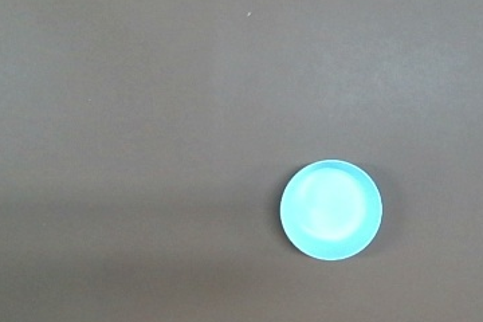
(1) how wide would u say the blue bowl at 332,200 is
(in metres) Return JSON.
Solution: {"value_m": 0.122}
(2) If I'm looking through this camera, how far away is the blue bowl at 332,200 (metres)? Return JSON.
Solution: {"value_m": 0.652}
